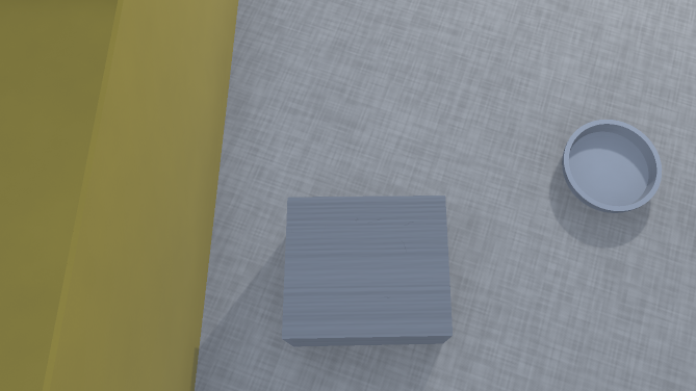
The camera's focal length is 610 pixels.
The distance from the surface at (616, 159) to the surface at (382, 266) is 18.7 centimeters.
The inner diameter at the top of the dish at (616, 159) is 5.9 centimeters.
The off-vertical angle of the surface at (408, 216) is 90 degrees.
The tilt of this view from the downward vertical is 19 degrees.
